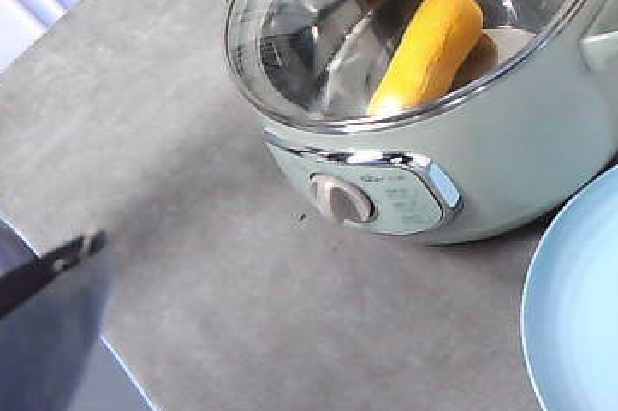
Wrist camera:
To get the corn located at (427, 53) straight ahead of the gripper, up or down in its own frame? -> Shift down.
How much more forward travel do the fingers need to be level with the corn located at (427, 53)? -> About 12.6 inches.
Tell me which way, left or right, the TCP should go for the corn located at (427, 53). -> That's right.
